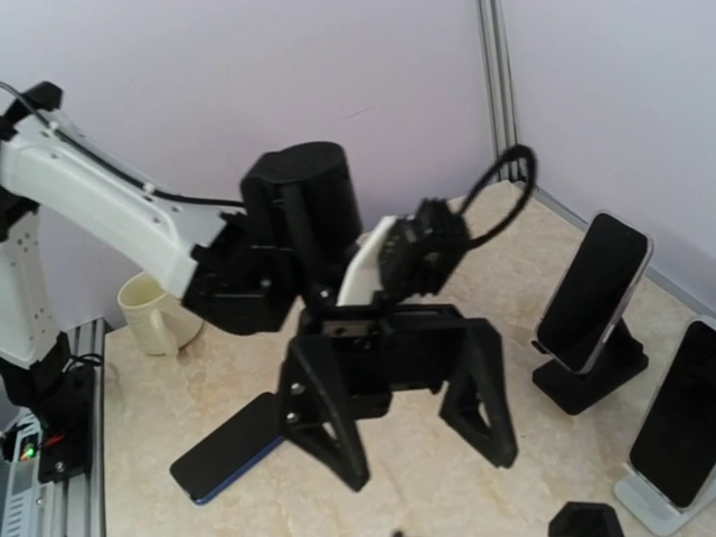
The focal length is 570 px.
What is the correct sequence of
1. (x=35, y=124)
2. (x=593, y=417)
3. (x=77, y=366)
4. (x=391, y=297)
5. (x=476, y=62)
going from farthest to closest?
1. (x=476, y=62)
2. (x=77, y=366)
3. (x=593, y=417)
4. (x=35, y=124)
5. (x=391, y=297)

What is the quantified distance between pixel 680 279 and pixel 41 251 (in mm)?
892

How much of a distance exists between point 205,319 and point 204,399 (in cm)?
29.8

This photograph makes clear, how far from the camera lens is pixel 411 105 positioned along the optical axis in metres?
0.883

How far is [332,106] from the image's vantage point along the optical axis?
2.761ft

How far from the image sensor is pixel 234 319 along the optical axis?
1.339 feet

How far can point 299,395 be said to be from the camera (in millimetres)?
297

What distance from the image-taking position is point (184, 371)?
73.0cm

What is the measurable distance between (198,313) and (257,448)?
9.22 inches

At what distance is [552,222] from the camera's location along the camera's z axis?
0.822 metres

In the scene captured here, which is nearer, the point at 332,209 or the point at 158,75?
the point at 332,209

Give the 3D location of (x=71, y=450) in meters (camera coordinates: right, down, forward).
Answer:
(-0.342, 0.221, 0.635)

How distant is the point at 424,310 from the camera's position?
0.337 metres

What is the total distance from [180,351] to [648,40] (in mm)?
707

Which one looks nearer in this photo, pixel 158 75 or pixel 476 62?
pixel 158 75

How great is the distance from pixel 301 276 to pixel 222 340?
406mm

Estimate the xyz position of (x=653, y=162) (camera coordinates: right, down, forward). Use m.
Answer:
(0.369, -0.130, 0.644)

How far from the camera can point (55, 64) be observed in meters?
0.677

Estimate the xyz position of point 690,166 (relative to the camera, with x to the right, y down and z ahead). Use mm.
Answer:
(384, -116, 585)

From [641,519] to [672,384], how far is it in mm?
125

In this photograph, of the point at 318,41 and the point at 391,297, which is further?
the point at 318,41

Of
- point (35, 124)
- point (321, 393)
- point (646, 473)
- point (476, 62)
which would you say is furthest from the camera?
point (476, 62)

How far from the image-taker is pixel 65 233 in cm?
79.3
